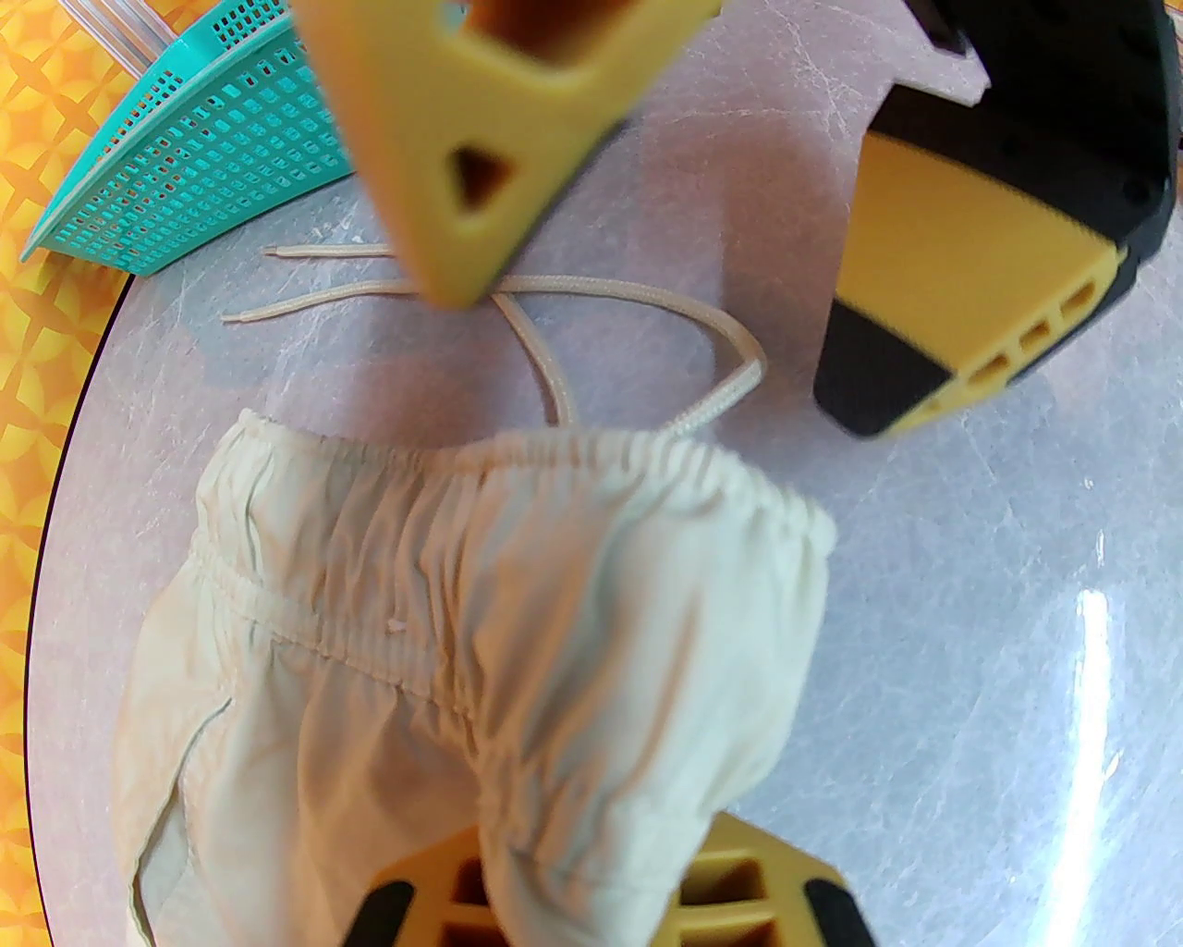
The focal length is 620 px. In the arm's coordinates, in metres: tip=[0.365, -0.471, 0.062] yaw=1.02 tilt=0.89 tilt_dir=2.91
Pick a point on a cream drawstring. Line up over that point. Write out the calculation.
Cream drawstring: at (741, 383)
Where the gripper would land: (636, 756)
Offset right in the image ≈ 0.032 m
Offset up in the image ≈ 0.090 m
Image right, in the arm's axes = (cos(yaw), sin(yaw)) = (cos(1.02), sin(1.02)) = (0.523, 0.852)
Image up, in the arm's axes = (-sin(yaw), cos(yaw)) = (-0.852, 0.523)
Move = offset right × image right + offset up × image up = 0.032 × (0.523, 0.852) + 0.090 × (-0.852, 0.523) = (-0.060, 0.074) m
Target = tip + move = (0.365, -0.471) + (-0.060, 0.074) = (0.305, -0.397) m
Distance to move = √((-0.060)² + 0.074²) = 0.095 m
Lined up before moving (within 0.02 m)? 0.095 ≥ 0.02, so no
